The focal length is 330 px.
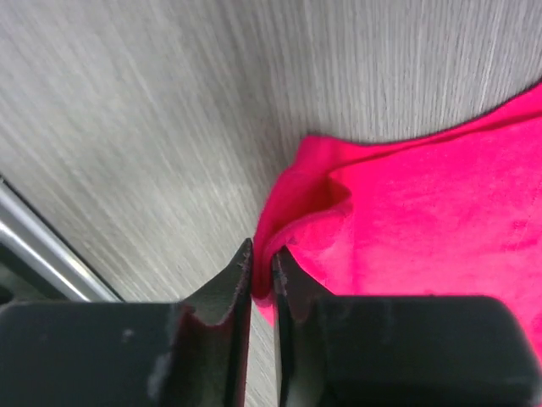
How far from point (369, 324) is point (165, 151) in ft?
0.473

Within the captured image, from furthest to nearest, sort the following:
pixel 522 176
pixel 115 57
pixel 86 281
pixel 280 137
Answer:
pixel 86 281
pixel 522 176
pixel 280 137
pixel 115 57

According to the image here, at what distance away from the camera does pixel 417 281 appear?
0.242 m

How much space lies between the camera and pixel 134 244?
199mm

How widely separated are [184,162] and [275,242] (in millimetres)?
65

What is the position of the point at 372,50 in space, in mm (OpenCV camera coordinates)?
(42, -65, 138)

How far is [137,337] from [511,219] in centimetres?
24.0

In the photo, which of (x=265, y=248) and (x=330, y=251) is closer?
(x=265, y=248)

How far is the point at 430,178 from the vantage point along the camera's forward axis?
0.184m

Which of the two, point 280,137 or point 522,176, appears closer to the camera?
point 280,137

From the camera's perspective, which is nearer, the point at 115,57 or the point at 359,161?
the point at 115,57

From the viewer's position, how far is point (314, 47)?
13.5 cm

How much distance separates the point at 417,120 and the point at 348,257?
0.316 ft

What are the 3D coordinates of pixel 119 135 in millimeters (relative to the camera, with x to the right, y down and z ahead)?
(-70, -32, 152)

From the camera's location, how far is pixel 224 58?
0.441 ft

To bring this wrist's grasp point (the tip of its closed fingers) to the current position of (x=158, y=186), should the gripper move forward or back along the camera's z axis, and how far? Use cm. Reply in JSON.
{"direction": "forward", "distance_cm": 2.3}

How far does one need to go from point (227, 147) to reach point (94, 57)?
0.214 ft

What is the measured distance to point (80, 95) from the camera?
13.8 cm

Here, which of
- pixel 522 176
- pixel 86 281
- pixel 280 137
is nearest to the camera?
pixel 280 137

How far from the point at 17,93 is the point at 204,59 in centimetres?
7.8

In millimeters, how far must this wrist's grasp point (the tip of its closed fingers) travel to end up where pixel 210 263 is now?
78

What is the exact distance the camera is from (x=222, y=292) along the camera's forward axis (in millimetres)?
86

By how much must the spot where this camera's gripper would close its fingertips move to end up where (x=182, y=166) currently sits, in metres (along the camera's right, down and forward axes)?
(-0.041, -0.038, 0.017)

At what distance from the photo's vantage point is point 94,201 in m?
0.174

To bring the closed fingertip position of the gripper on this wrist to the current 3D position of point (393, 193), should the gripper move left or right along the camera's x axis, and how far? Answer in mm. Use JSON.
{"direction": "right", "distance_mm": 73}

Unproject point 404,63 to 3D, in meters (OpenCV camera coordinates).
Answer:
(0.058, -0.062, 0.143)

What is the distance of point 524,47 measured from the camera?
5.67 inches
